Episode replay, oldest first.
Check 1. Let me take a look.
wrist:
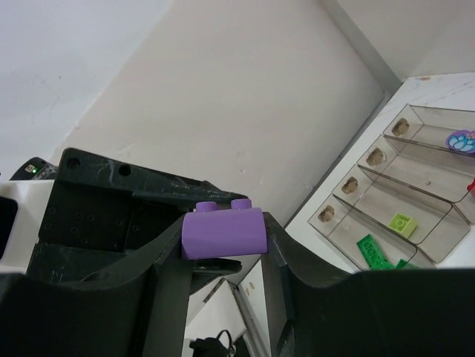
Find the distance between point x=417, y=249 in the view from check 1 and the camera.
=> 42.3 cm from the camera.
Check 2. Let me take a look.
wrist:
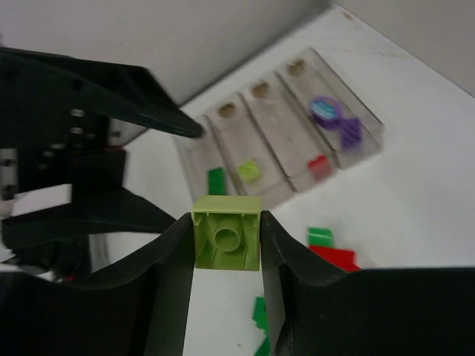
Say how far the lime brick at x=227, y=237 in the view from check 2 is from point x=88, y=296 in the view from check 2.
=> About 9.3 cm apart.
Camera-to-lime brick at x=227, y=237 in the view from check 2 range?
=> Close to 13.5 cm.
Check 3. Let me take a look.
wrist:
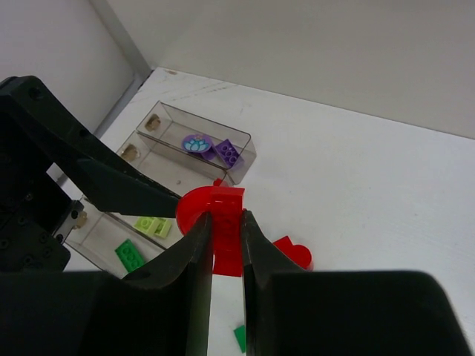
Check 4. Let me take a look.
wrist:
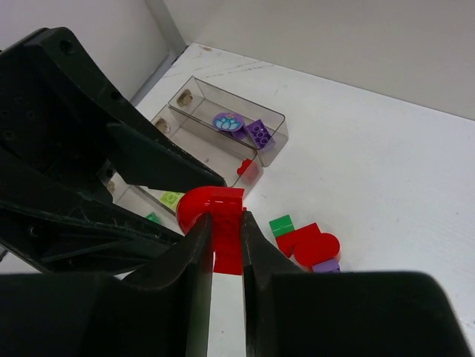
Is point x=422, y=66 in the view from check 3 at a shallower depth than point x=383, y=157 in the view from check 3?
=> yes
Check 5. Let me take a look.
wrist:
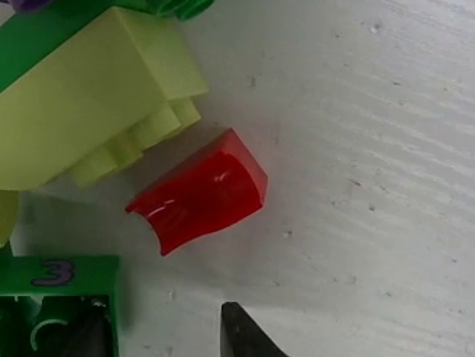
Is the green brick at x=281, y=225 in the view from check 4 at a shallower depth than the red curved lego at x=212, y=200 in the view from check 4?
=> no
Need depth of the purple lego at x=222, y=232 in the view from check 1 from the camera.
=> Depth: 11.3 cm.
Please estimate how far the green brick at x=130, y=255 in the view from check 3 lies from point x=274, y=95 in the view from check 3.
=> The distance is about 41.9 cm.
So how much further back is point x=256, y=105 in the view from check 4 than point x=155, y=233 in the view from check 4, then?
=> Around 37.2 cm, I think.
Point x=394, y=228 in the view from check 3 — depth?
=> I'd estimate 43.7 cm.
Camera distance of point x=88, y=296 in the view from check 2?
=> Point x=88, y=296 in the view from check 2 sits about 4.4 cm away.
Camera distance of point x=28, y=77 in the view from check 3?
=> 15.8 cm or so.
